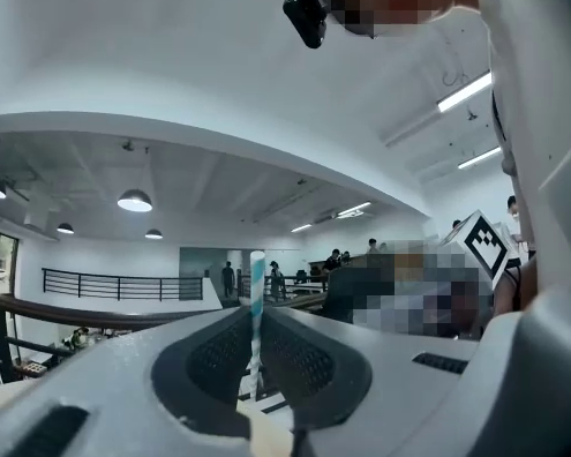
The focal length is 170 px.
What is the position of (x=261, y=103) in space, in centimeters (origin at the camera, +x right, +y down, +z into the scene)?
(-19.7, -121.8, 145.2)

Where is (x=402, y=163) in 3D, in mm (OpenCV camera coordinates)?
(3007, -1602, 3987)

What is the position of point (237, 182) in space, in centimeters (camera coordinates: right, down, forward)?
(-130.9, -126.0, 453.5)

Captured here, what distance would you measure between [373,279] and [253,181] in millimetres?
4274

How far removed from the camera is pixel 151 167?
10.348 ft

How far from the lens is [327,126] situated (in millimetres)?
2072

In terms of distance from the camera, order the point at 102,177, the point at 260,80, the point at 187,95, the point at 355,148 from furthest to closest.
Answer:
the point at 102,177 → the point at 355,148 → the point at 260,80 → the point at 187,95

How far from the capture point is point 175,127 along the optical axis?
36.33 inches

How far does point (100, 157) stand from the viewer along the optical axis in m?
2.231

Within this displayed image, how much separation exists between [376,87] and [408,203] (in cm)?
230.9

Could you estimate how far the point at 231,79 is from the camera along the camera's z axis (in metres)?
1.329

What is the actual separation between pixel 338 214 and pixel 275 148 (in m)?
5.278

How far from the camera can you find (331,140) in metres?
2.024

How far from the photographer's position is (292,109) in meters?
1.732

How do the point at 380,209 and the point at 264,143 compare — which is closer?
the point at 264,143

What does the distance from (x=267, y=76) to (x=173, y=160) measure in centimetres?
273.1

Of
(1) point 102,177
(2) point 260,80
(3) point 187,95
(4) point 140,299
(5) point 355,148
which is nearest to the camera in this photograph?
(3) point 187,95

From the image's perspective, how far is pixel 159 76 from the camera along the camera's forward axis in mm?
889

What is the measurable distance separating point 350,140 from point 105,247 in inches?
291.19

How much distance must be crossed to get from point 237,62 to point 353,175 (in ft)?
6.256

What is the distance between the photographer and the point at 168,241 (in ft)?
18.228

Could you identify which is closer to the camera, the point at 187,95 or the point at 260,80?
the point at 187,95
